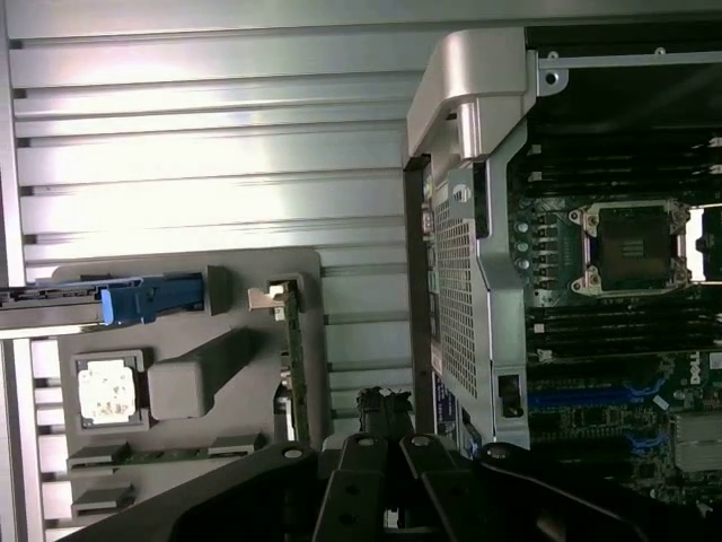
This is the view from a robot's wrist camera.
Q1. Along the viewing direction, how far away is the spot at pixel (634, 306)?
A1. 35 cm

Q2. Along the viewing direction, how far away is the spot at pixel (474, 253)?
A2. 22 cm

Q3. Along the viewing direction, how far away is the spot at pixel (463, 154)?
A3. 21 cm

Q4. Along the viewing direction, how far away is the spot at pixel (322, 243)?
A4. 37 cm

